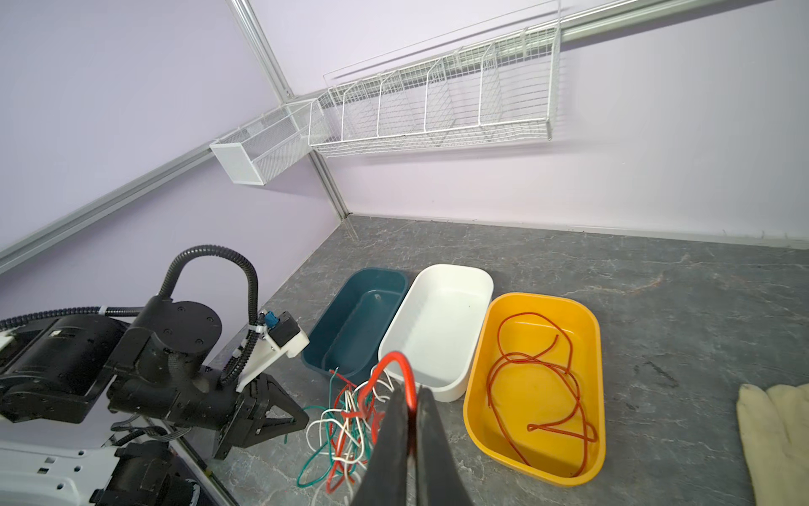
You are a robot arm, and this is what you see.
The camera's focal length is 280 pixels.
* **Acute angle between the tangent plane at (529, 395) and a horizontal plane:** 1°
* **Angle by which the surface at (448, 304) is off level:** 3°
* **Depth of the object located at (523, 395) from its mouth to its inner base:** 0.062 meters
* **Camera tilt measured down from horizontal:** 37°
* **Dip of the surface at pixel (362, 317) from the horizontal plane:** 2°
